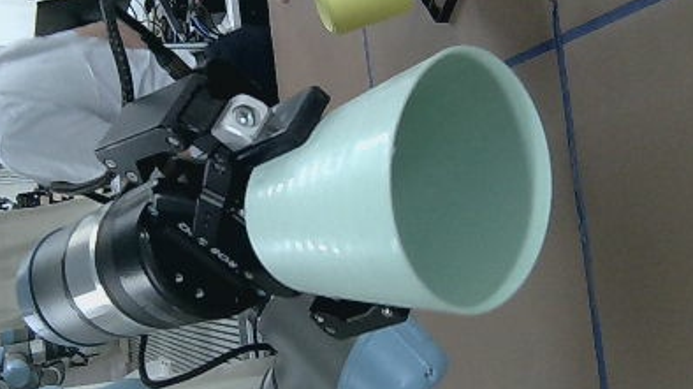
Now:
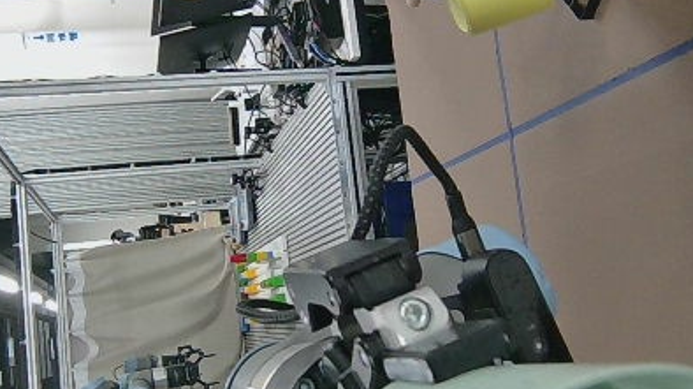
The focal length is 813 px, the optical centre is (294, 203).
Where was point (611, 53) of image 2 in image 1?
hidden
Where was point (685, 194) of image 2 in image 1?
hidden
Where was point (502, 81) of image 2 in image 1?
[369, 73]
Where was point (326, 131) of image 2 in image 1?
hidden
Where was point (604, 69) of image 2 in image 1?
hidden
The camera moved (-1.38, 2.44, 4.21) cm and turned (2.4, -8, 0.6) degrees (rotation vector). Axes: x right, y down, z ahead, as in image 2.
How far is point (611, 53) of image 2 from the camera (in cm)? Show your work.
Match in image 1: hidden, so can't triangulate
Depth by eye ≈ 81.9 cm
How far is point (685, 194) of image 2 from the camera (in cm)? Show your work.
Match in image 1: hidden, so can't triangulate
Depth by eye ≈ 72.8 cm
